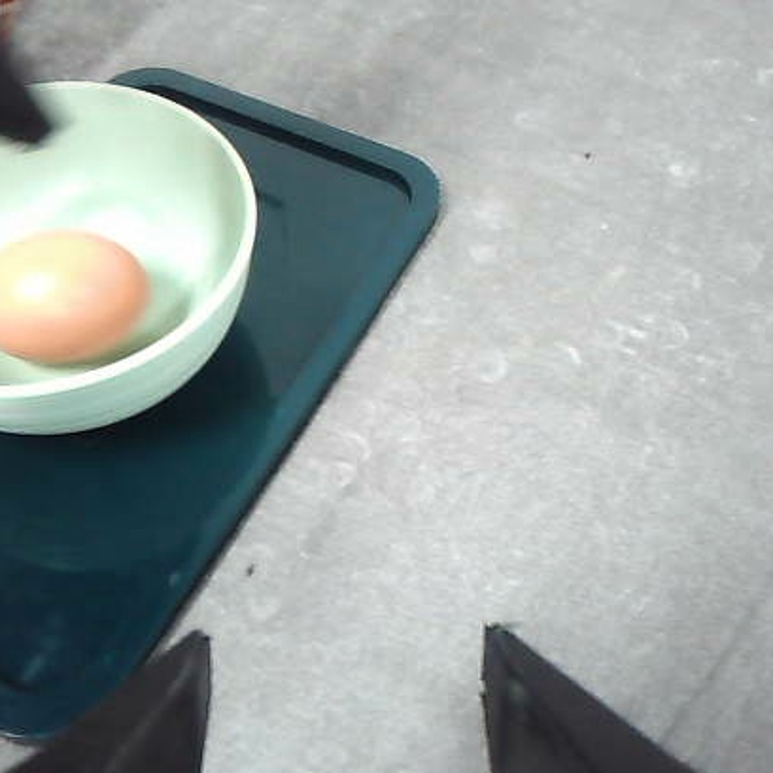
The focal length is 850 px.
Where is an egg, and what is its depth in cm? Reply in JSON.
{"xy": [59, 293], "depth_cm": 26.5}
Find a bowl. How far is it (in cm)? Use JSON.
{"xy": [131, 169], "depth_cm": 30.0}
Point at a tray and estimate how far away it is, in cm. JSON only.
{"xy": [10, 567], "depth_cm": 26.7}
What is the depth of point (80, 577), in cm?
26.6
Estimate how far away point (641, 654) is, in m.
0.260
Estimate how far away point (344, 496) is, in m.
0.286
